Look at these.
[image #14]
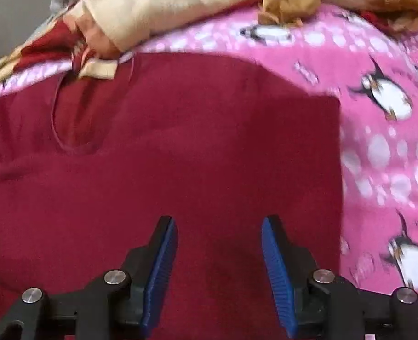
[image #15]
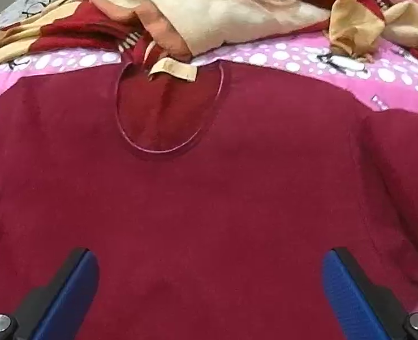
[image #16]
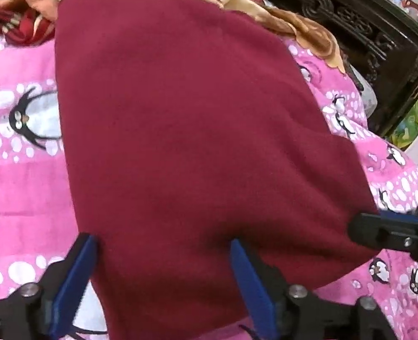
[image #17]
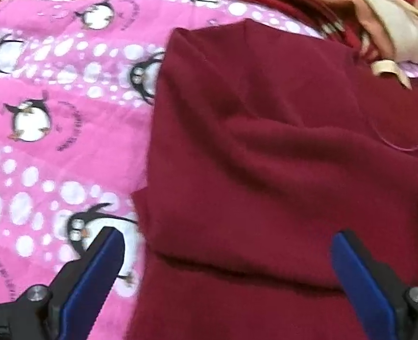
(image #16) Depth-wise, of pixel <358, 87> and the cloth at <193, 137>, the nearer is the cloth at <193, 137>.
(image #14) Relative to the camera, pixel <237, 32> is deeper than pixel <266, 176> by 8 centimeters.
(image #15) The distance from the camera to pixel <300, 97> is 28 centimeters.
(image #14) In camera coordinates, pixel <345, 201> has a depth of 17 centimeters.
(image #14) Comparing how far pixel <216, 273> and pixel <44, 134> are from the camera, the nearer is pixel <216, 273>.
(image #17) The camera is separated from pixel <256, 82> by 23 centimeters.
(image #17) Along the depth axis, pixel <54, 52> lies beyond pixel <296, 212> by 6 centimeters.
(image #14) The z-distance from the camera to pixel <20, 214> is 22 centimeters.
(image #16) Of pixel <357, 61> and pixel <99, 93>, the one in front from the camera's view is pixel <99, 93>.
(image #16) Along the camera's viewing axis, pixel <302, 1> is 94 centimeters out.
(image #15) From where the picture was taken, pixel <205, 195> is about 25 centimeters away.
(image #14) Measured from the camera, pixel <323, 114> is 17 centimeters away.
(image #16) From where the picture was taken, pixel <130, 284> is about 11 centimeters away.
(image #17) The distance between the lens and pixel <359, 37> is 27 centimeters.
